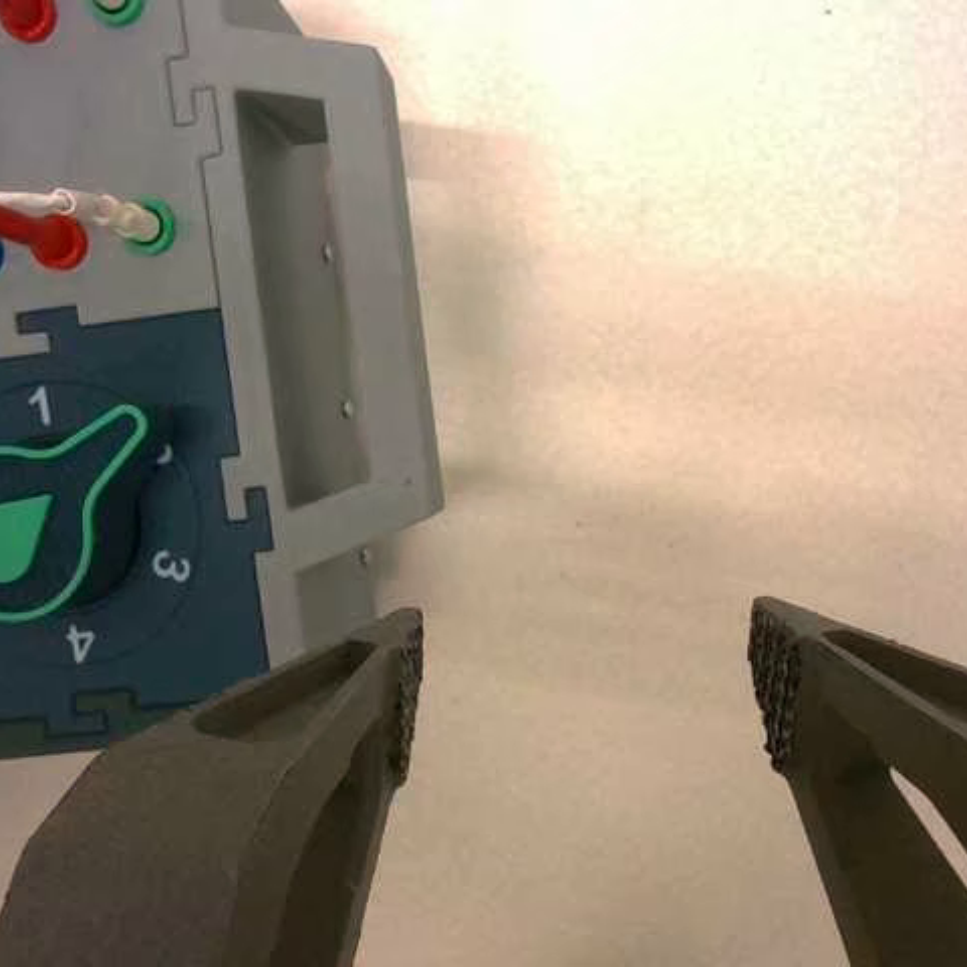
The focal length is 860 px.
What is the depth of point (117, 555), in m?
0.212
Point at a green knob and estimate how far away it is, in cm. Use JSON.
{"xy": [37, 524], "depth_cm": 19.9}
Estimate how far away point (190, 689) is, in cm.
22.1
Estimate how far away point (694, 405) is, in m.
0.295
